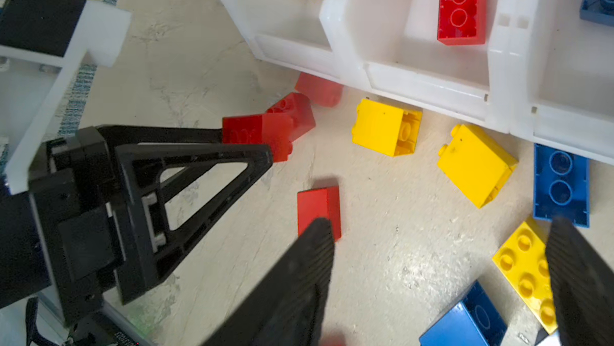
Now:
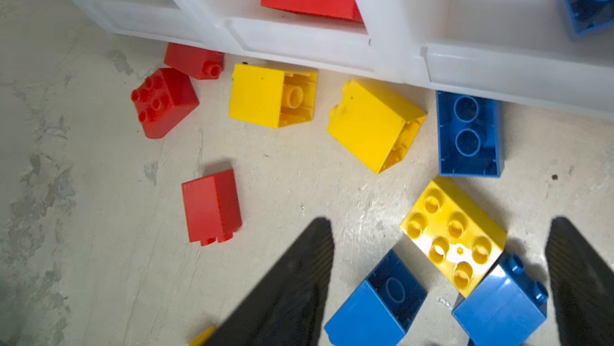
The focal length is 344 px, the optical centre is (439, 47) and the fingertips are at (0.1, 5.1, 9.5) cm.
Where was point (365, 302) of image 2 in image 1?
[459, 323]
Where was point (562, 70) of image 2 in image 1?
out of view
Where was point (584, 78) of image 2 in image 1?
out of view
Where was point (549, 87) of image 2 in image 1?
out of view
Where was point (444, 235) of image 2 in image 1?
[533, 272]
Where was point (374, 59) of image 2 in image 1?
[488, 111]
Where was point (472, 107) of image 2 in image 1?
[566, 162]
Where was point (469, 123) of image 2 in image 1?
[563, 176]
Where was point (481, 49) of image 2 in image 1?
[584, 115]
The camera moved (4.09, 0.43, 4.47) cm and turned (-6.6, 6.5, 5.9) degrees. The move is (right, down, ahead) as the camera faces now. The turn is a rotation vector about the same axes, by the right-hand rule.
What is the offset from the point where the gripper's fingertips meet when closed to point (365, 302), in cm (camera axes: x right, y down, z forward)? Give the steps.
In image 1: (459, 323)
Lens distortion: small
Corrected for the turn = (459, 323) rotated by (6.6, -6.5, -5.9) degrees = (444, 261)
Shift in x = 444 - 365 = 79 px
Pixels from centre = 444 - 439 = 5 px
Depth = (focal length · move right - pixels from centre · move ahead) / shift = (344 · 4.09 - 5 · 4.47) / 79 = (1406.96 - 22.35) / 79 = 1384.61 / 79 = 17.5 cm
Right of the camera ≈ -3.8 cm
Down from the camera ≈ 12.1 cm
From the fingertips = (right, down, depth) - fingertips = (-3.8, 12.1, 17.5) - (0.1, 5.1, 9.5) = (-3.9, 7.0, 8.0) cm
If I closed now, would that point be between the fingertips? no
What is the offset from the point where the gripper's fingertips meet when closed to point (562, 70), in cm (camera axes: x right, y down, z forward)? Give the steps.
In image 1: out of view, so can't triangulate
Depth ≈ 14.7 cm
Right of the camera = (x - centre x) · depth / focal length = (562 - 439) · 14.7 / 344 = 5.3 cm
Down from the camera = (y - centre y) · depth / focal length = (70 - 47) · 14.7 / 344 = 1.0 cm
From the fingertips = (right, down, depth) - fingertips = (5.3, 1.0, 14.7) - (0.1, 5.1, 9.5) = (5.2, -4.1, 5.2) cm
If I closed now, would that point be between the fingertips? no
